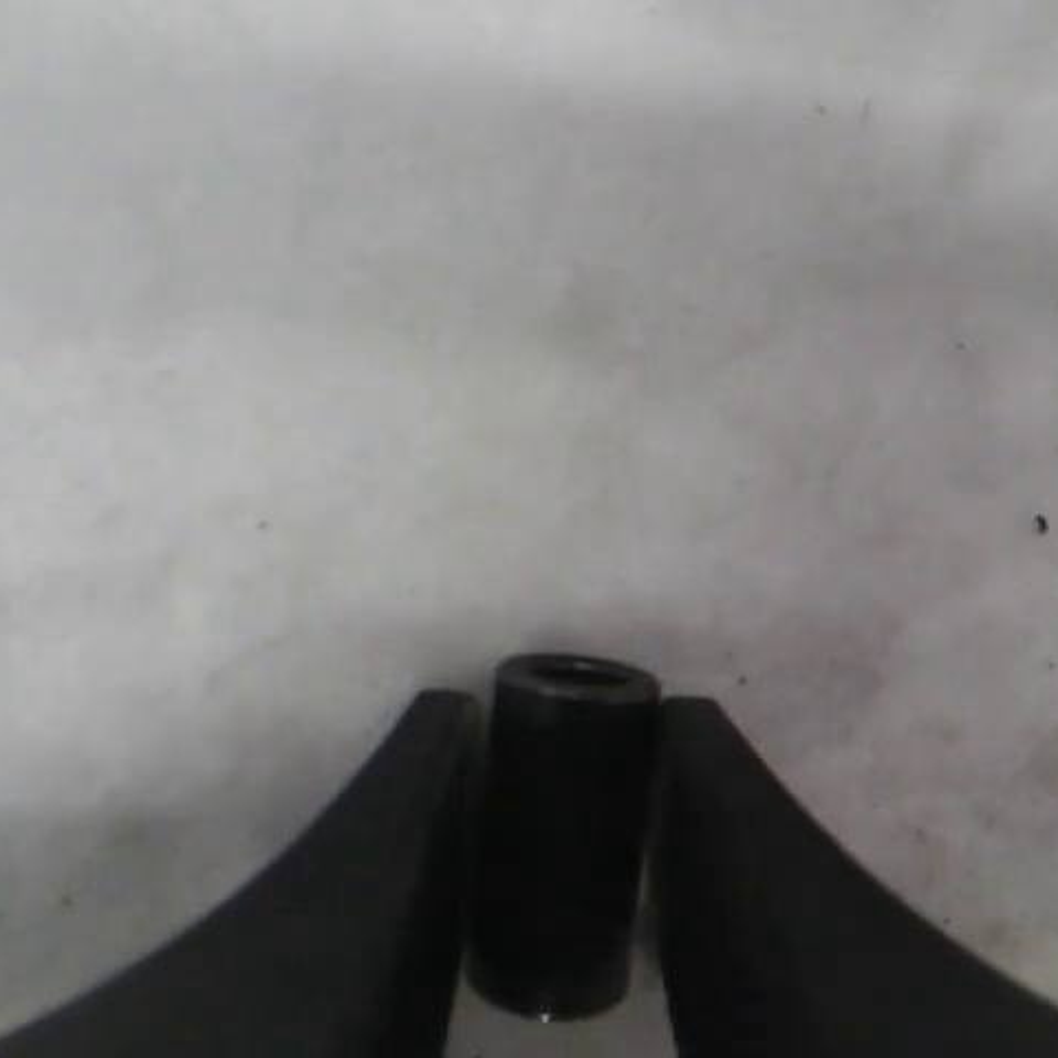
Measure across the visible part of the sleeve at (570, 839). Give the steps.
True size ≈ 1.7 cm
Endpoints: (478, 829), (644, 848)
Apparent size = √((644 - 478)² + (848 - 829)²) = 167 px
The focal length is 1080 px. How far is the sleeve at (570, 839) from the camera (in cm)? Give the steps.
Depth = focal length · true size / apparent size = 1080 · 1.7 / 167 = 11.0 cm
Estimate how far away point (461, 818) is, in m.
0.104
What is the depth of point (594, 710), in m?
0.104
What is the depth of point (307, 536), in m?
0.115
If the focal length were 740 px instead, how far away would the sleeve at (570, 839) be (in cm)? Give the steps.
Depth = focal length · true size / apparent size = 740 · 1.7 / 167 = 7.5 cm
